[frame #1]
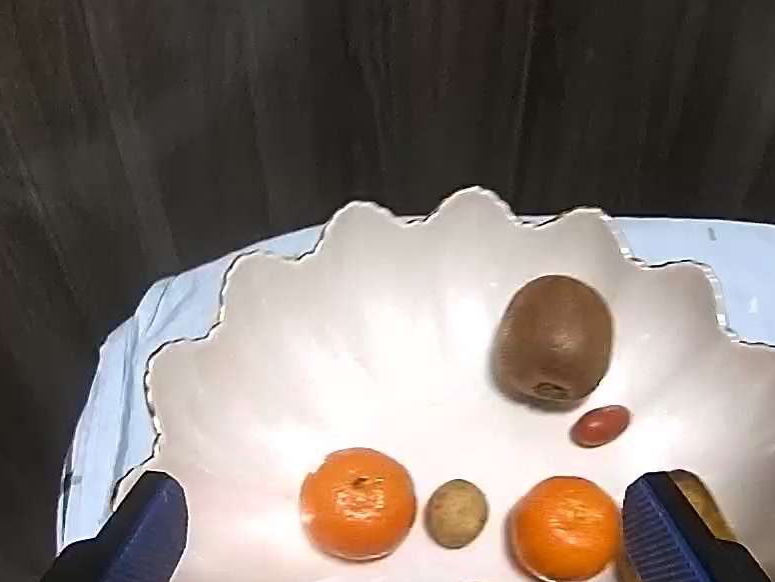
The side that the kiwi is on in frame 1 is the right.
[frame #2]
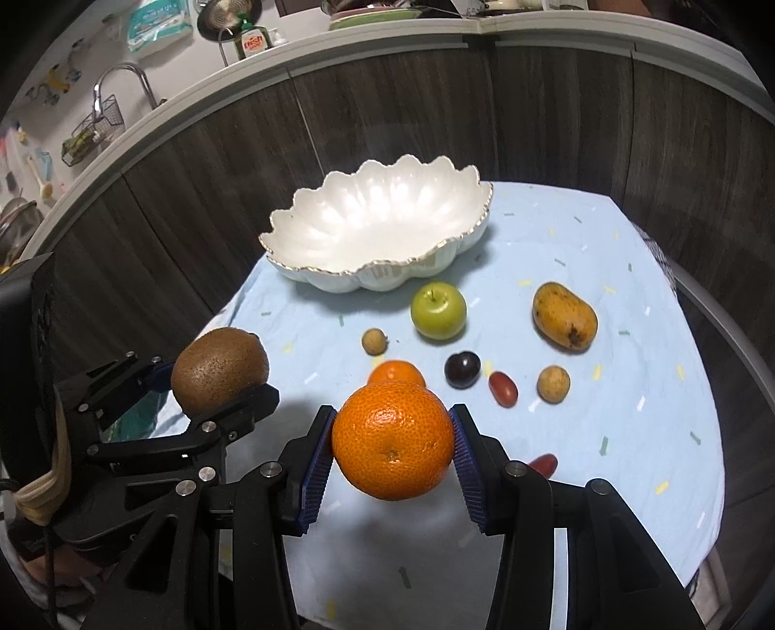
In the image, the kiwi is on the left.
